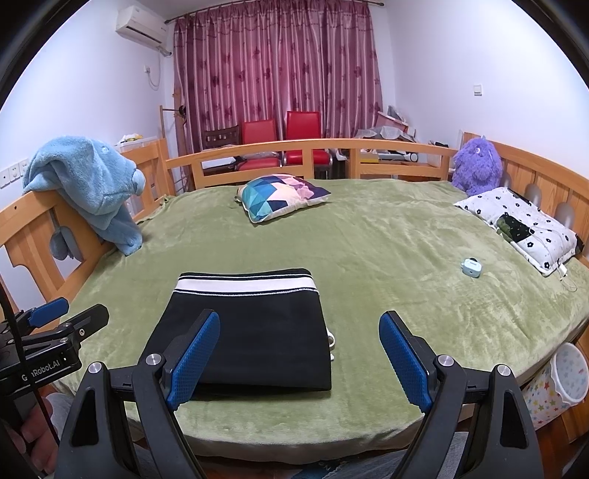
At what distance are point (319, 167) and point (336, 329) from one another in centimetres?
178.4

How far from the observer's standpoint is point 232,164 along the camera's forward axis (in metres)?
2.027

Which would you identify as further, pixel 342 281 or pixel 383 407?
pixel 342 281

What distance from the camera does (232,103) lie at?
2161mm

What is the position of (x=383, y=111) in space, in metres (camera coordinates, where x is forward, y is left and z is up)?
(2.284, -1.046, 1.549)

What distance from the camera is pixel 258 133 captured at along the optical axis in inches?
87.33

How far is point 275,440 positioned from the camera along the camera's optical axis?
0.763ft

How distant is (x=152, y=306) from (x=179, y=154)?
2.531 meters

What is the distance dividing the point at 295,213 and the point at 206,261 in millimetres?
412

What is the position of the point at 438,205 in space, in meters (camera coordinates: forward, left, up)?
(0.961, -0.708, 0.177)

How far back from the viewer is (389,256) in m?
0.614

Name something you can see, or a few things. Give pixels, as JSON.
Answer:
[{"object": "starred bin", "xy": [562, 385]}]

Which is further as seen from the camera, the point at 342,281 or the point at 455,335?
the point at 342,281

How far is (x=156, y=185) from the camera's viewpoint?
1172mm

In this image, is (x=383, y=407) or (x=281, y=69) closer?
(x=383, y=407)

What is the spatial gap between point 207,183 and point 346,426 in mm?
1341

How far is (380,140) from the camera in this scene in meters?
1.172

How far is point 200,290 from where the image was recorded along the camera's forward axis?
44.6 cm
